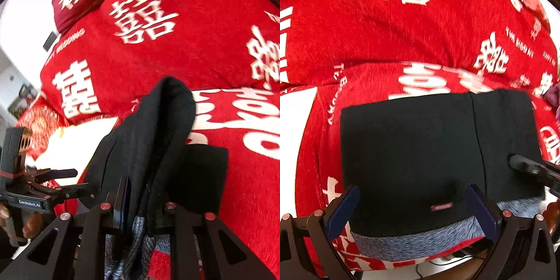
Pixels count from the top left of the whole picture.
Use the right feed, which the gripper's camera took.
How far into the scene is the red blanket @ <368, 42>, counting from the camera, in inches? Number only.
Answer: 11.3
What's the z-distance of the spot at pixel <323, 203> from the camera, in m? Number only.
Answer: 0.171
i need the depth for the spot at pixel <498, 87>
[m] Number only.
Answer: 0.493
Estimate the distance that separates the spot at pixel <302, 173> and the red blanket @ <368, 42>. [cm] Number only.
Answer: 37.7
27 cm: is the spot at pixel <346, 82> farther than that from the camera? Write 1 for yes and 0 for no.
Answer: 1
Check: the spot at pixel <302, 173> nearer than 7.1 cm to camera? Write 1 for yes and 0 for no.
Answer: 0
